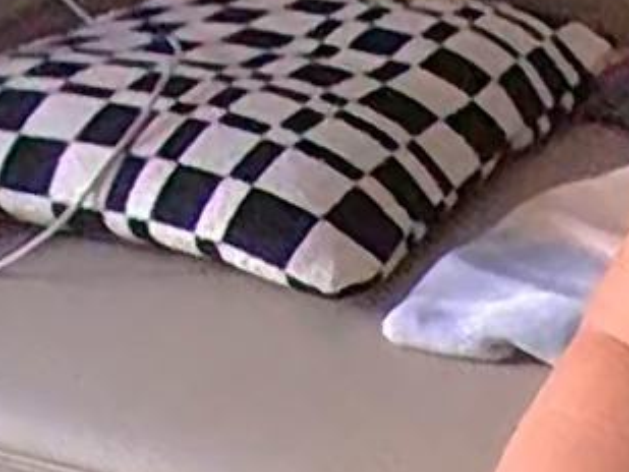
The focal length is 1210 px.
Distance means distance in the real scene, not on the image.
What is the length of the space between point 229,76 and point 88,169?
0.113m

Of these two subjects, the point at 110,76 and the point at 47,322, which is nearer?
the point at 47,322

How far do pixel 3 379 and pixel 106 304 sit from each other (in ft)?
0.250

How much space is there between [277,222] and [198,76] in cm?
15.4

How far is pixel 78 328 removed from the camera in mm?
718

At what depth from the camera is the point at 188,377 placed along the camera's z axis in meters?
0.696

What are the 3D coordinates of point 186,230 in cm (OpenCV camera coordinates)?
(-7.4, -0.3, 69.7)

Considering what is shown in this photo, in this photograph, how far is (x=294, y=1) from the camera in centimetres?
94.3

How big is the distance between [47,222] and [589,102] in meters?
0.408

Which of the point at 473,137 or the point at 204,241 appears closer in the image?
the point at 204,241

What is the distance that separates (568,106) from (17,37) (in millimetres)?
410

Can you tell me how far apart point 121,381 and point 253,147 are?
15.7cm

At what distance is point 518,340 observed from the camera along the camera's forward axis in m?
0.597

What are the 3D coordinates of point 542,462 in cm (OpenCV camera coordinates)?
(6.0, 6.0, 31.7)

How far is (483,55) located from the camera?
861 mm

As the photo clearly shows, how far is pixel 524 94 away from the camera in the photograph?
0.867m

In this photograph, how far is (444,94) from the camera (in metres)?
0.809

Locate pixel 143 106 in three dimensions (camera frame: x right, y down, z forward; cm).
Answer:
(-10.7, -8.1, 76.4)

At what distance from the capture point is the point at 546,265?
71.0 cm

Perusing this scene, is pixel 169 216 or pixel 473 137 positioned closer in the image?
pixel 169 216

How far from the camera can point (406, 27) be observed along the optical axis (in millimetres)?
875
